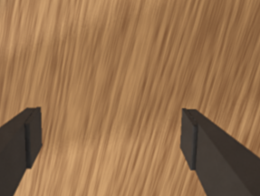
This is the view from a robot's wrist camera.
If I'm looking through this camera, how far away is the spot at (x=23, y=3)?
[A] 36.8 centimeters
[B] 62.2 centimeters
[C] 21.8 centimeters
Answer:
[C]
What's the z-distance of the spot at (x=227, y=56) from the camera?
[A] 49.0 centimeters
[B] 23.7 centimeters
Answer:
[B]
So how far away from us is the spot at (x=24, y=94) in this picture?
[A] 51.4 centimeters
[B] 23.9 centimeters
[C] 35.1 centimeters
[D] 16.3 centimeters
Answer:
[B]
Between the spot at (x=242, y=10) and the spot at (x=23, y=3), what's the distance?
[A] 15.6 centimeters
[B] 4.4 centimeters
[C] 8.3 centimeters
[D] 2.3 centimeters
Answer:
[A]
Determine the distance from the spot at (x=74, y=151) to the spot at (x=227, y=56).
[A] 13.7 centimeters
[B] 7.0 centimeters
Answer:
[A]
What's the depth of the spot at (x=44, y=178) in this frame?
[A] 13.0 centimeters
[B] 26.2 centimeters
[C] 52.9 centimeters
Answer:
[B]
